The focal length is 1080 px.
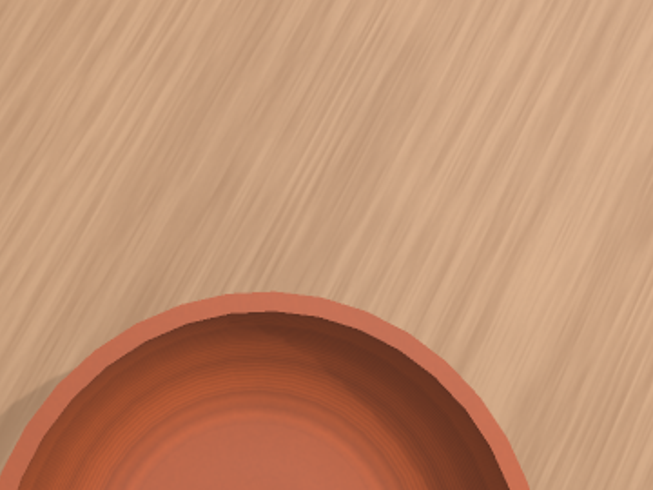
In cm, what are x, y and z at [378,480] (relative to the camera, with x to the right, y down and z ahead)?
(0.8, 3.8, 18.2)

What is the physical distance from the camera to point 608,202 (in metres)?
0.200

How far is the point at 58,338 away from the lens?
0.179 m

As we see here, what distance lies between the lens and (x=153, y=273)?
0.601ft

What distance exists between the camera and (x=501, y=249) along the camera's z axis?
19.5 cm

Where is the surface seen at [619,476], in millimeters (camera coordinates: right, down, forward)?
(50, 40, 194)

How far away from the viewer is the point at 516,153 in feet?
0.650

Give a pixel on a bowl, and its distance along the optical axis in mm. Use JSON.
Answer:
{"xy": [260, 472], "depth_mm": 179}

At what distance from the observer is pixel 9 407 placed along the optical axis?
0.176 metres

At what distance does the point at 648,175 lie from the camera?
0.664 feet

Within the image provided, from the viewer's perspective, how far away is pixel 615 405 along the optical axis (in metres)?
0.196
